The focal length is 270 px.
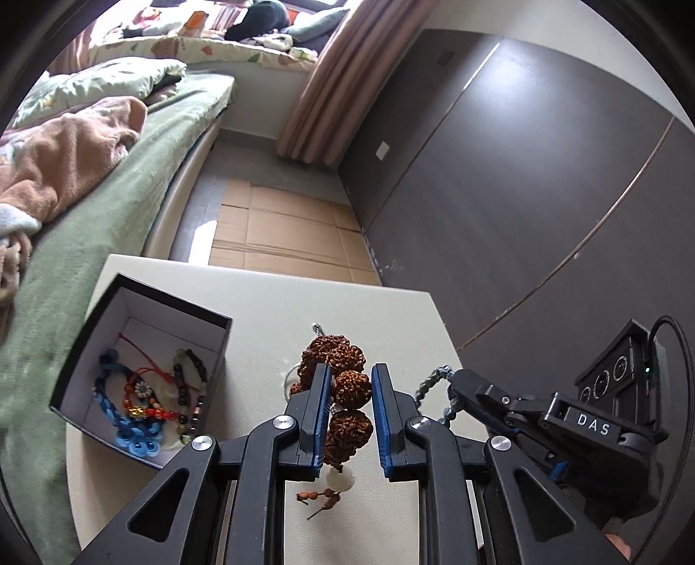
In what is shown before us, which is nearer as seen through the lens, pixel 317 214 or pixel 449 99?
pixel 449 99

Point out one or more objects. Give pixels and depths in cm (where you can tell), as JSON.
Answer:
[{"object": "brown seed-bead bracelet", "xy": [343, 387]}, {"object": "white tabletop", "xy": [391, 313], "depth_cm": 34.2}, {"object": "open black box", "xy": [150, 378], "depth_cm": 16.0}]

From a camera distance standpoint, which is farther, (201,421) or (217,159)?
(217,159)

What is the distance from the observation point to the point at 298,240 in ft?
3.44

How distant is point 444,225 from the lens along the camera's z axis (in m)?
0.83

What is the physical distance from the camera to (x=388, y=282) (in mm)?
1085

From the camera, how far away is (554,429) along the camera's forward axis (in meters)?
0.10

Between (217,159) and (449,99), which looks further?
(217,159)

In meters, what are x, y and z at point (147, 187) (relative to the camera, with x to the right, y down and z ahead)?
(-0.319, -0.180, 0.302)

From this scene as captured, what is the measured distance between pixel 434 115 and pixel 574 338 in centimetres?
97.5

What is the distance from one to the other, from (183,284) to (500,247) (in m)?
0.73

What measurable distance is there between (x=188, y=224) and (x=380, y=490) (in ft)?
3.31

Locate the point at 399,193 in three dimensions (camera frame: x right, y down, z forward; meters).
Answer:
(0.211, -0.463, 1.061)

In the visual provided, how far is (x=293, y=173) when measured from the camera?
1389 mm

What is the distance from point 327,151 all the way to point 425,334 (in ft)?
4.89

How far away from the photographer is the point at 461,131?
2.486 ft

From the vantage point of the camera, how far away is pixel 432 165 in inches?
35.17

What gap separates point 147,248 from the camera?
41.0 centimetres
